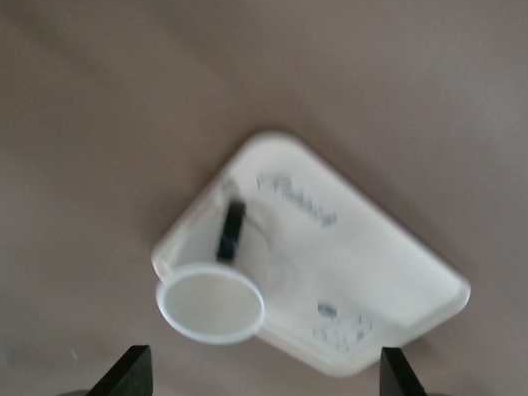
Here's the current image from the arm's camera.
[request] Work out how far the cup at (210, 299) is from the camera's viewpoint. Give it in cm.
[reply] Around 37.9cm.
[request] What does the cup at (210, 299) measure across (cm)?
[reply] Around 8.2cm.
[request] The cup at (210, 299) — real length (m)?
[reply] Around 0.124m.
